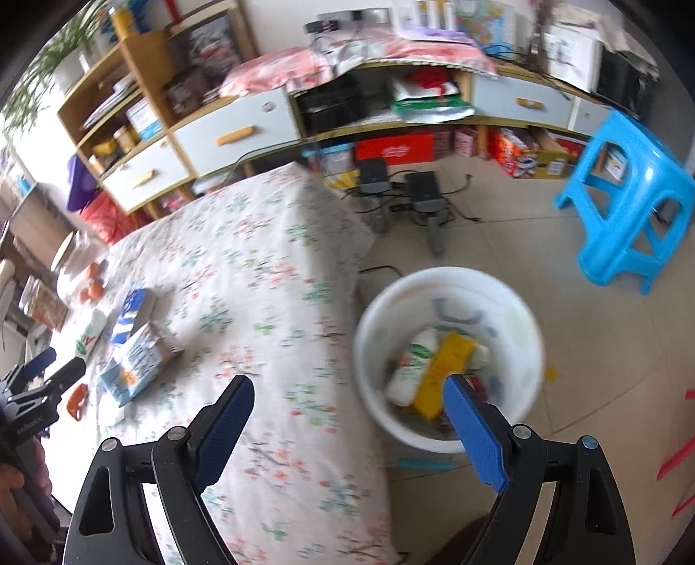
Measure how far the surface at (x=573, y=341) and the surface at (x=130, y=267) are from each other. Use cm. 98.1 centimetres
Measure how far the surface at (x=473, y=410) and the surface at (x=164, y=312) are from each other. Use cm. 37.3 centimetres
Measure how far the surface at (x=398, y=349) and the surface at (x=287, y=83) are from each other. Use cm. 72.1 centimetres
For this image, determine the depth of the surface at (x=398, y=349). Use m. 0.357 metres
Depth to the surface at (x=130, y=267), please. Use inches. 14.6 inches
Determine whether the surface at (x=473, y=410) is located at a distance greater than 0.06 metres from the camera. yes
